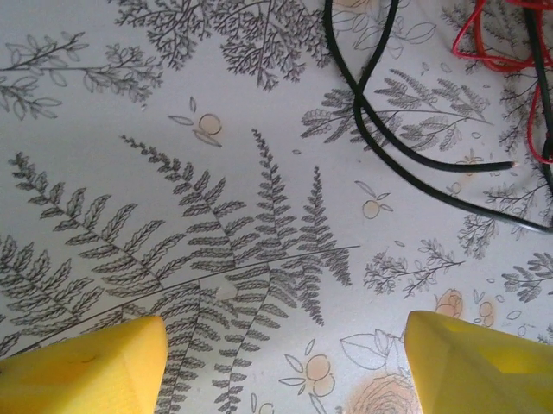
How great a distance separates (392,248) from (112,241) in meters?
0.11

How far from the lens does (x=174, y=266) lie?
0.11 metres

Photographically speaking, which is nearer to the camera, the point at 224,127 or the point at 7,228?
the point at 7,228

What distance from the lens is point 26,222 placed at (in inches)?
3.71

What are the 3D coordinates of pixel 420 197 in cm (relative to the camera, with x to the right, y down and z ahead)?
(6.4, -0.4, 15.2)

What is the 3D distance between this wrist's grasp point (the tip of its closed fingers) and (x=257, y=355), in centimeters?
3.4

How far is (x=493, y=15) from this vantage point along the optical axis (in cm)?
17.4

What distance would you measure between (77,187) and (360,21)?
12.6cm

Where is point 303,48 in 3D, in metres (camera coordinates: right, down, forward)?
(0.009, -0.062, 0.130)

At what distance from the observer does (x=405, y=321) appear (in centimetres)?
14.7

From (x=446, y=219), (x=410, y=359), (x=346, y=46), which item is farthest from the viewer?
(x=446, y=219)

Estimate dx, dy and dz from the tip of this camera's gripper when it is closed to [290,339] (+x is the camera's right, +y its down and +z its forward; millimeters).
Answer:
(2, 15, 32)

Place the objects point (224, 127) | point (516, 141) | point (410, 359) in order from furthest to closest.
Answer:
point (516, 141) → point (224, 127) → point (410, 359)

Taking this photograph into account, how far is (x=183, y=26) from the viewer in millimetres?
112

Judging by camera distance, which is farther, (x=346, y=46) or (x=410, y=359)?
(x=346, y=46)

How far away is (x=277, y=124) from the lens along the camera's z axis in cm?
12.5

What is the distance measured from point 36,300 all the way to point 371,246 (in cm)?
11.8

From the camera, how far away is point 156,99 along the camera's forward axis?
10.8 cm

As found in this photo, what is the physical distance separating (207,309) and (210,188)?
4.1 centimetres

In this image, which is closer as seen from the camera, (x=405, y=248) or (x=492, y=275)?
(x=405, y=248)

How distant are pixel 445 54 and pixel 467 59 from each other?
15 millimetres

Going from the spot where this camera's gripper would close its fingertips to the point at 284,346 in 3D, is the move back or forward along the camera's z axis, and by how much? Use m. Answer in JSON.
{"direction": "forward", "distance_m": 0.031}

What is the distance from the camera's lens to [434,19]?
157mm

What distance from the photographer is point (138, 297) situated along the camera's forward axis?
105mm

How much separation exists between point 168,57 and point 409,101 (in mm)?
104

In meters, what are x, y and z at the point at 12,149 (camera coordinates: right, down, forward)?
(-0.075, -0.016, 0.093)

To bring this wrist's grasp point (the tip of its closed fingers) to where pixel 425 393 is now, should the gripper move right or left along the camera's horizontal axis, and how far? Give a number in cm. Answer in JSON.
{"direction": "right", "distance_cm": 3.5}
